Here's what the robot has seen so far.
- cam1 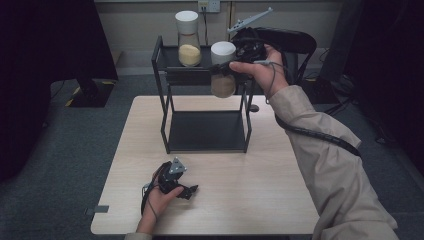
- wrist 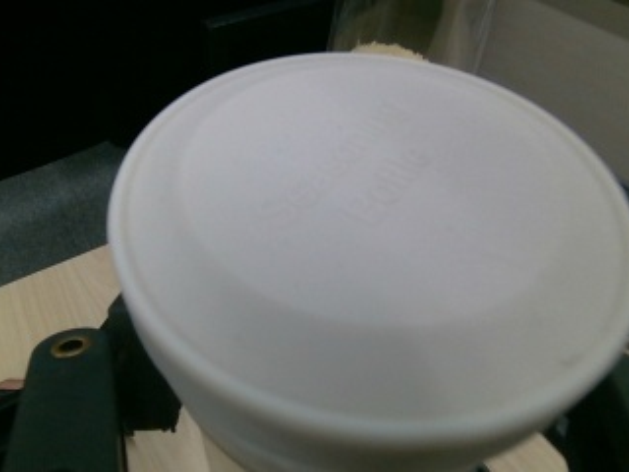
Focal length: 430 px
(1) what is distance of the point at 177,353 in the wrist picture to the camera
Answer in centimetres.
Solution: Looks like 5.6 centimeters.
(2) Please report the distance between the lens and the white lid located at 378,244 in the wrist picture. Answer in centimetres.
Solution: It's roughly 7.0 centimeters from the lens.
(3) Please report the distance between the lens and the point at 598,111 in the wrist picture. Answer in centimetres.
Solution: Around 127.5 centimeters.
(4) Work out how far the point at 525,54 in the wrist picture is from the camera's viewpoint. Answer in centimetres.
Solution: 134.3 centimeters.
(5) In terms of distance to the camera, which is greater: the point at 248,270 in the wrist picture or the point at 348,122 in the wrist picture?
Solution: The point at 348,122 in the wrist picture is the more distant one.
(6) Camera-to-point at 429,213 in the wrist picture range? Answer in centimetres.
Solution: Looks like 7.5 centimeters.
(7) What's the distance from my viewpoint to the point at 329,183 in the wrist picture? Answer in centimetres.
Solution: The point at 329,183 in the wrist picture sits about 7.7 centimeters away.
